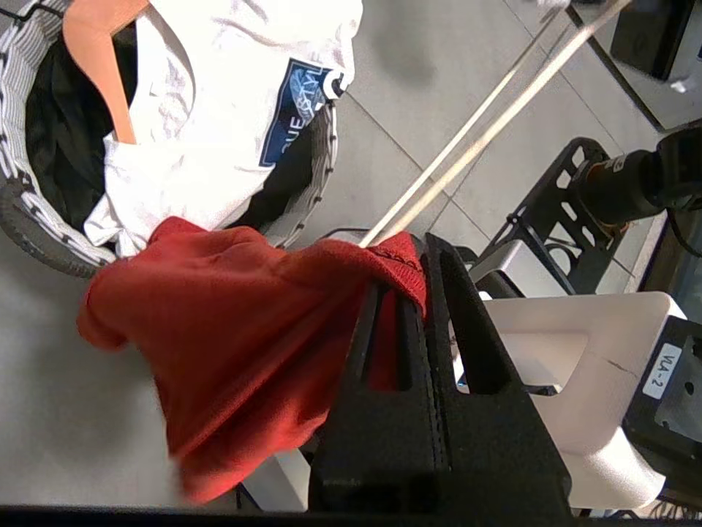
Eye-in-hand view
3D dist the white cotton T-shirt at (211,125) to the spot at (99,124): 12.1 cm
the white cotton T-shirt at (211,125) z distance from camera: 57.3 cm
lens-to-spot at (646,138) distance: 156.5 cm
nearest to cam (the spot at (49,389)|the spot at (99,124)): the spot at (99,124)
